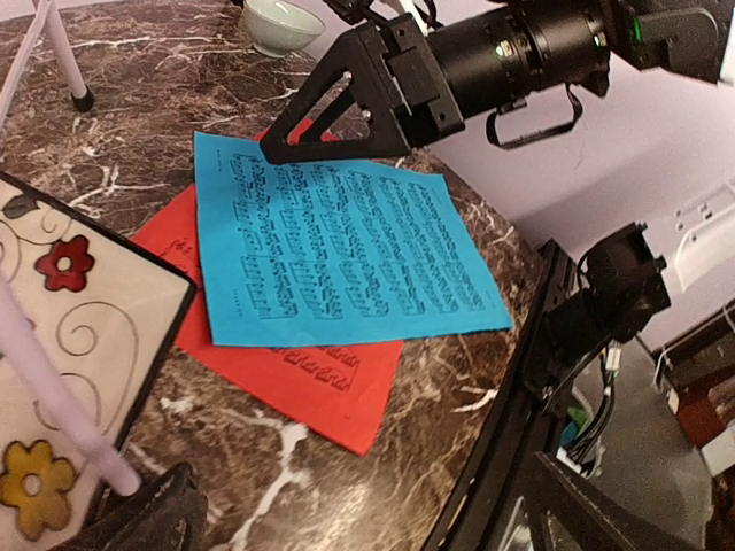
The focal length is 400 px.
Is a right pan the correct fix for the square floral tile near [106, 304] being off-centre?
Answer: no
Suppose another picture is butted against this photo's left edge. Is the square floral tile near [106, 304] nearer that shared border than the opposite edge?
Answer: yes
